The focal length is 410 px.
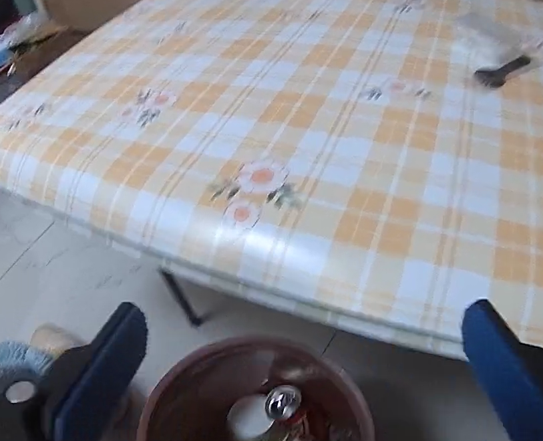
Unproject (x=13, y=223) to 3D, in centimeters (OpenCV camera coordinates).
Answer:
(-78.2, 2.1, 106.7)

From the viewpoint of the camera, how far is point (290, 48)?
44.4cm

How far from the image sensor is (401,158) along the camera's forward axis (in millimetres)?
305

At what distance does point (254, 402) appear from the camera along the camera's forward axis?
562mm

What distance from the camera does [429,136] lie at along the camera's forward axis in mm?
316

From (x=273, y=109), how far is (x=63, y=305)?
754mm

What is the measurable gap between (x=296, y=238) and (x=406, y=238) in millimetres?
72

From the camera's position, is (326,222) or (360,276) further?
(326,222)

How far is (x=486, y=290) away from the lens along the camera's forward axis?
0.735ft

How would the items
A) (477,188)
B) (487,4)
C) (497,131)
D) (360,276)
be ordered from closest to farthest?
(360,276) < (477,188) < (497,131) < (487,4)

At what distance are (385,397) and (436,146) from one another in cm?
49.7

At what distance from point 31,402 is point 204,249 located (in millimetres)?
224

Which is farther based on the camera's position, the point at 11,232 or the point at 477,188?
the point at 11,232

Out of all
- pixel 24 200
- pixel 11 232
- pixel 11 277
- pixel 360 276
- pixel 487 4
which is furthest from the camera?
pixel 11 232

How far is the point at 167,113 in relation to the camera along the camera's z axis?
0.391 metres

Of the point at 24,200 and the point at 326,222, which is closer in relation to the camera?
the point at 326,222

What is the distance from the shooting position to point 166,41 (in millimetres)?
516

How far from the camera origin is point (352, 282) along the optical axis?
0.250 metres

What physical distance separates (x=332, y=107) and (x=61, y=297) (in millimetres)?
808

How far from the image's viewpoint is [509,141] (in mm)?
299

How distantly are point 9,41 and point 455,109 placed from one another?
4.806ft

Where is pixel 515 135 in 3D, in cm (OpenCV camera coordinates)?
(20.8, -7.0, 30.2)

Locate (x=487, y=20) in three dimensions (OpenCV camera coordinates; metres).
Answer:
(0.256, -0.238, 0.400)
